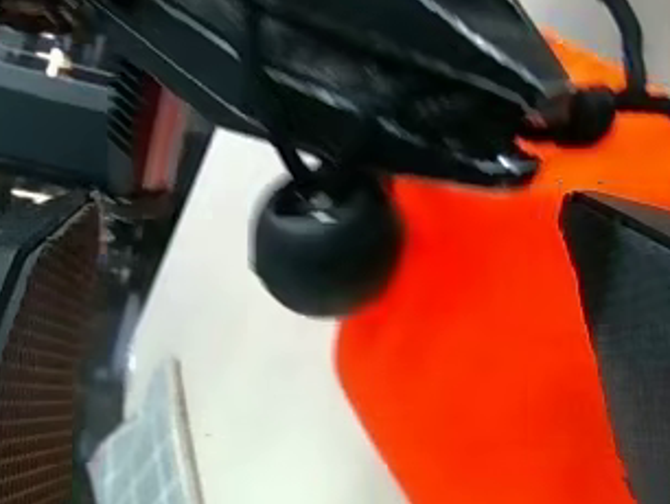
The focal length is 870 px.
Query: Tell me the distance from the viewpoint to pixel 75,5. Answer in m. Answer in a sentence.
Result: In camera coordinates, pixel 75,5 has a depth of 0.119 m.
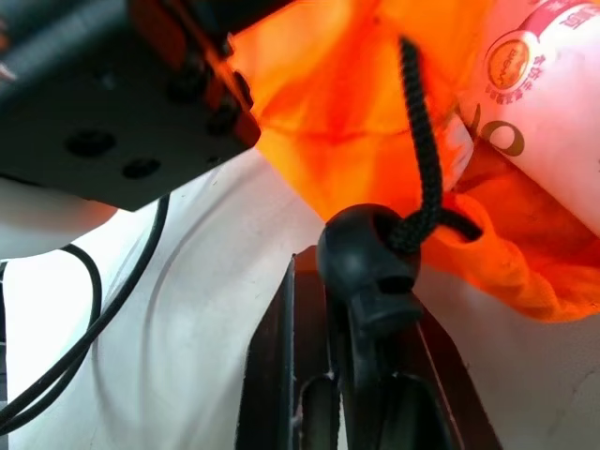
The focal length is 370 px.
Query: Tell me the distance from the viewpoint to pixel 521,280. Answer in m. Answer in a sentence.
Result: In camera coordinates, pixel 521,280 has a depth of 0.069 m.
